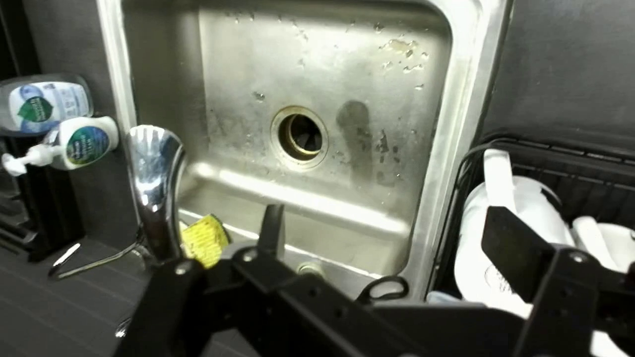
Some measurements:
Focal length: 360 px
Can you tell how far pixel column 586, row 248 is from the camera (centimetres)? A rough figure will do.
28

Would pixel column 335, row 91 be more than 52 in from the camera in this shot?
no

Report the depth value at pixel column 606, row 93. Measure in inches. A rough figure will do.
13

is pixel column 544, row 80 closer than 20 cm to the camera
no

